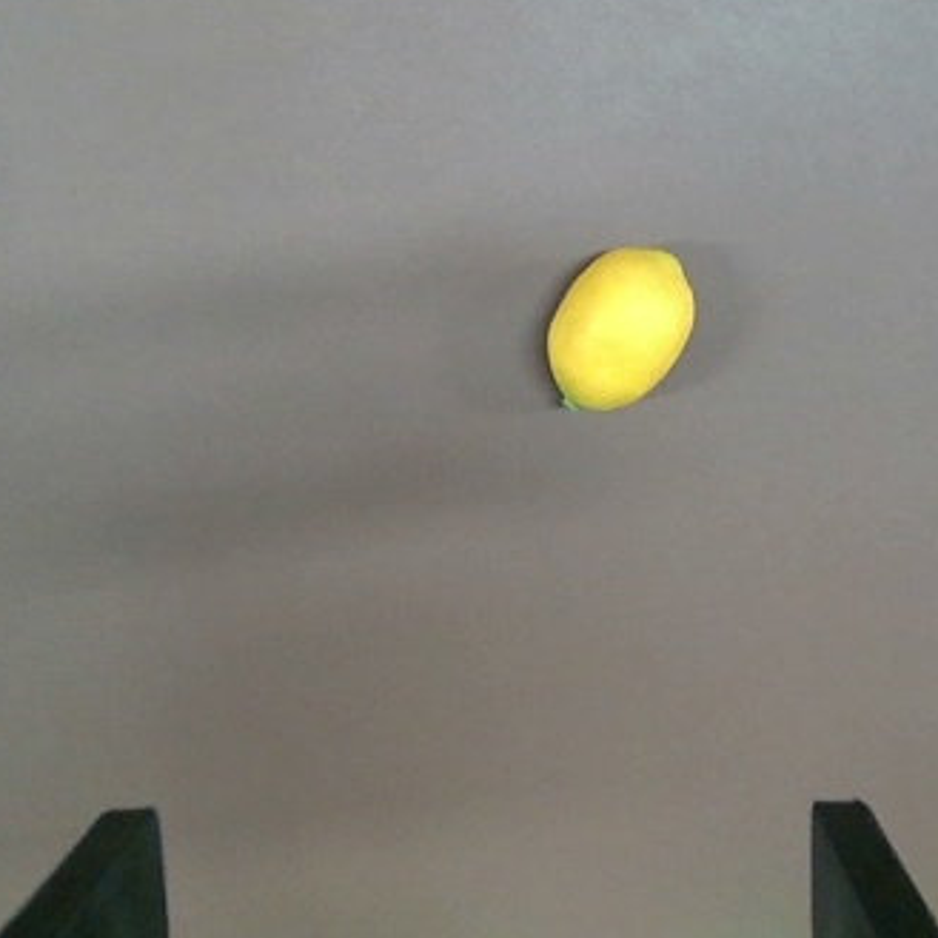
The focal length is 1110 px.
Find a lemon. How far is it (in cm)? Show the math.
Pixel: (622, 320)
Edge pixels: (621, 249), (621, 406)
Size in pixels = 406 − 249 = 157 px
Actual size ≈ 7.6 cm
Depth = focal length × actual size ÷ size in pixels = 1110 × 7.6 ÷ 157 = 53.7 cm
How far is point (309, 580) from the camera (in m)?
0.62
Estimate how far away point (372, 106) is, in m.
0.55
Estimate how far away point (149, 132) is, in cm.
55.2
